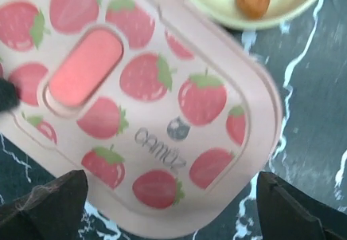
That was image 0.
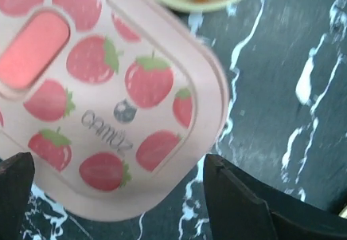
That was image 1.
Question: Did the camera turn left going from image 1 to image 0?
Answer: Yes

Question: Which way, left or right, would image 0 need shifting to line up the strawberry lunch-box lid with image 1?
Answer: Left

